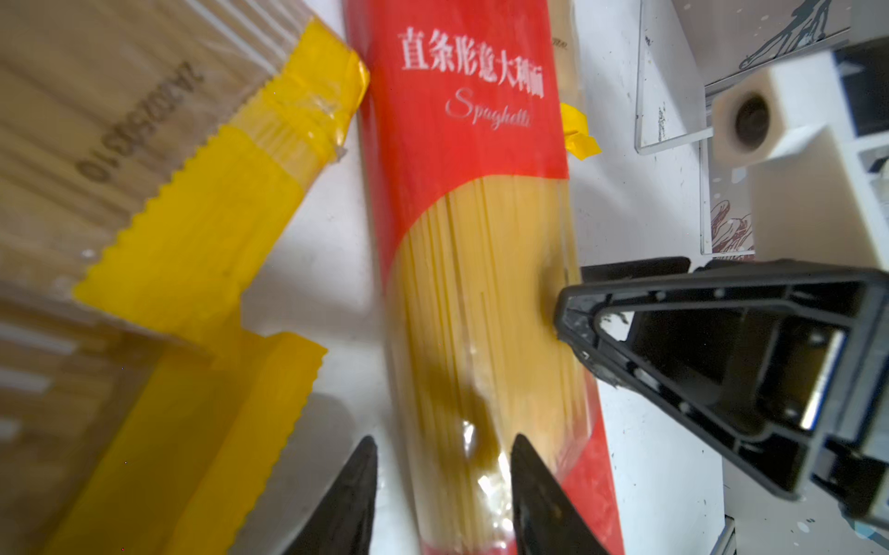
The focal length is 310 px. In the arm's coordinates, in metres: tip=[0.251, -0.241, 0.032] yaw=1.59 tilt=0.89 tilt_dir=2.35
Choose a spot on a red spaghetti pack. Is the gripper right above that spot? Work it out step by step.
Red spaghetti pack: at (480, 287)
Where the gripper would land: (427, 445)
Error right in the image ≈ 0.013 m
Error up in the image ≈ 0.047 m
Image right, in the arm's axes = (cos(yaw), sin(yaw)) = (cos(1.59), sin(1.59)) = (-0.019, 1.000)
Image up, in the arm's axes = (-sin(yaw), cos(yaw)) = (-1.000, -0.019)
Move = error right × image right + error up × image up = 0.013 × (-0.019, 1.000) + 0.047 × (-1.000, -0.019) = (-0.047, 0.012) m
New position = tip + move = (0.251, -0.241) + (-0.047, 0.012) = (0.204, -0.229) m
Distance to move = √((-0.047)² + 0.012²) = 0.049 m
Lined up (within 0.02 m)? 0.049 ≥ 0.02, so no
